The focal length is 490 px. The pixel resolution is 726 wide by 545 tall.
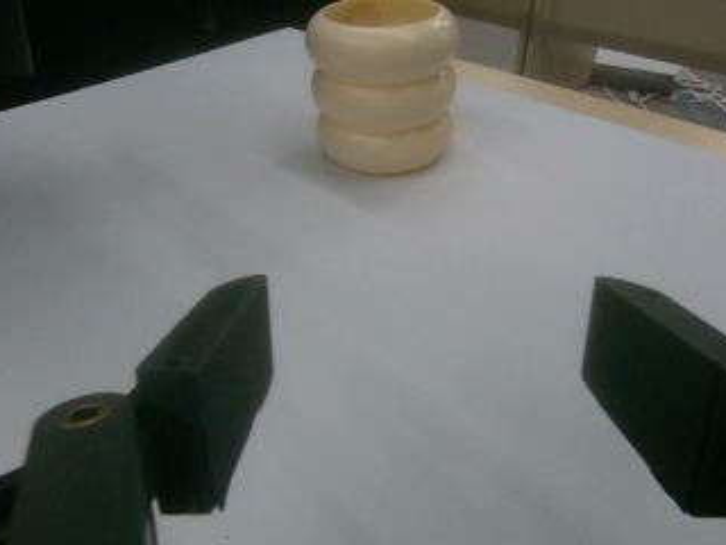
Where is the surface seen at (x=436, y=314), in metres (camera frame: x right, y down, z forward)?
(0.038, 0.022, 0.253)

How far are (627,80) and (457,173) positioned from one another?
226.2 cm

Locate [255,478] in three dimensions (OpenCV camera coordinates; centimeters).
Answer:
(-4.2, 8.0, 19.4)

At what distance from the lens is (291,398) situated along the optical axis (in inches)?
8.67

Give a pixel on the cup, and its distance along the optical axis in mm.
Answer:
[384, 91], 314 mm

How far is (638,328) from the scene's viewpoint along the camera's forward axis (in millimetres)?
82

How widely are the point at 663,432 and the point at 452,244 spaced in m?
0.224

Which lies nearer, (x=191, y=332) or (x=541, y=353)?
(x=191, y=332)

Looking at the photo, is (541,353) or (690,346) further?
(541,353)

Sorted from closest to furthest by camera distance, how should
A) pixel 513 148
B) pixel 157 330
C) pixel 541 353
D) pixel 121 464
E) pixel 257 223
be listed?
pixel 121 464
pixel 541 353
pixel 157 330
pixel 257 223
pixel 513 148

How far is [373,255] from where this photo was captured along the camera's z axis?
29.1 cm

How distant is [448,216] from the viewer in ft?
1.037

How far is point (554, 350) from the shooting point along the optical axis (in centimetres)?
23.1

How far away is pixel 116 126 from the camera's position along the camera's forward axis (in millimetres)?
439

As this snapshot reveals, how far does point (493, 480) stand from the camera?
18.7 centimetres

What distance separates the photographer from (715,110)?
196.8 cm

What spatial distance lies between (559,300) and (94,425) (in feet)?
0.778

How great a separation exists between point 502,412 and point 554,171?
21.2 cm
